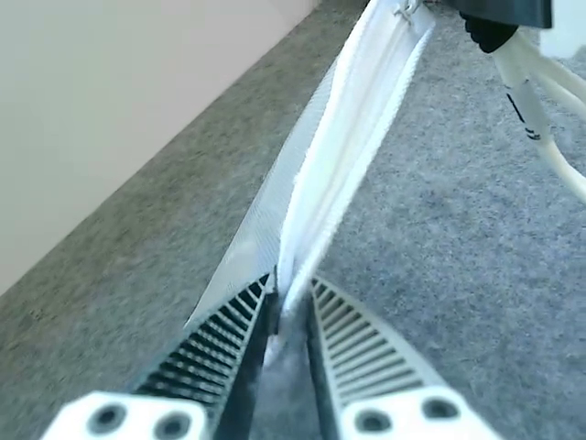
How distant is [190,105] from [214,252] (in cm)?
21.1

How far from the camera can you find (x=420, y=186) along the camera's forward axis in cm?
31.3

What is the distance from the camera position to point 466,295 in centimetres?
25.2

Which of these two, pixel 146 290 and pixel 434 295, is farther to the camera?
pixel 146 290

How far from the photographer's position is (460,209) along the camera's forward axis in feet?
0.950

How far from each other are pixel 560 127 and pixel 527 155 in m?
0.035

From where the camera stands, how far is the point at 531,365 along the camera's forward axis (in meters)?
0.220

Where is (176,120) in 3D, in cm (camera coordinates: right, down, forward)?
(-13.4, -11.1, 46.8)

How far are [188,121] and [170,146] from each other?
4.6cm

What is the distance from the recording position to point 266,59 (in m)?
0.494

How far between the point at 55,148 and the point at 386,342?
40.8 cm

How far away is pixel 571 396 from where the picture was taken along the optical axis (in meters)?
0.206

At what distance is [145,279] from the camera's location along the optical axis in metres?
0.345

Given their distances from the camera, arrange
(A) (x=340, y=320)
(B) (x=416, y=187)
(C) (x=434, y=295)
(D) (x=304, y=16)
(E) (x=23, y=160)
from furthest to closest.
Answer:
(D) (x=304, y=16), (E) (x=23, y=160), (B) (x=416, y=187), (C) (x=434, y=295), (A) (x=340, y=320)

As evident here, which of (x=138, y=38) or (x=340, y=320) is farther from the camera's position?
(x=138, y=38)

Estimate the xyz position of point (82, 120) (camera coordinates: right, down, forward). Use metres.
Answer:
(-0.207, -0.096, 0.405)

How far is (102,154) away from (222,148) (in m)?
0.128

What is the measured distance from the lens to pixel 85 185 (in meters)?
0.436

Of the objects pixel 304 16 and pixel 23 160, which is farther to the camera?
pixel 304 16

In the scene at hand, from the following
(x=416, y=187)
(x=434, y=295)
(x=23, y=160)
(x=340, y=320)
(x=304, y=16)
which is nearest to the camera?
(x=340, y=320)

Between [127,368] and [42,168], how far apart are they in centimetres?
22.3

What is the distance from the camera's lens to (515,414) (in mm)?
209

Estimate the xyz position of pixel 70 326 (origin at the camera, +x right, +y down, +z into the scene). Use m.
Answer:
(-0.184, 0.088, 0.340)
